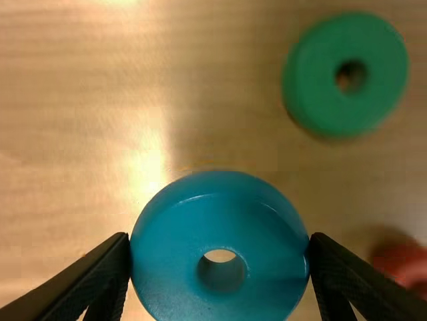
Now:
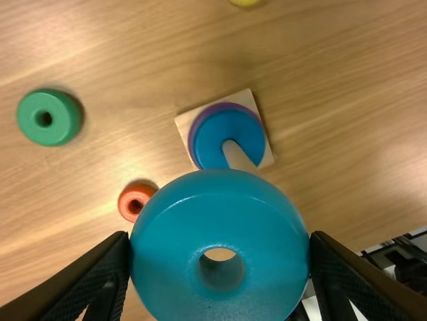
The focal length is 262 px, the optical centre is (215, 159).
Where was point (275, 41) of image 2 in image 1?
out of view
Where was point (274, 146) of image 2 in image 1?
out of view
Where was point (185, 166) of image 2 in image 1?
out of view
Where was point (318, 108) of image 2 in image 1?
out of view
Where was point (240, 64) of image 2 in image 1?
out of view
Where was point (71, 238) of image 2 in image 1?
hidden
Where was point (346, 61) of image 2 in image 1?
out of view
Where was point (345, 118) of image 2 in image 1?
out of view
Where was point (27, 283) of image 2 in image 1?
out of view
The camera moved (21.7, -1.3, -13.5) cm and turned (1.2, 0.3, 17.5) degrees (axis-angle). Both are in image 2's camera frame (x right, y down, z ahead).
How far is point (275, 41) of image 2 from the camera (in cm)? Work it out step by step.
Same point in image 1: out of view, so can't triangulate
Depth by eye: about 27.5 cm
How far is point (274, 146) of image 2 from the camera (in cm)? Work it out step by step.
Same point in image 1: out of view, so can't triangulate
Depth by eye: about 30.0 cm
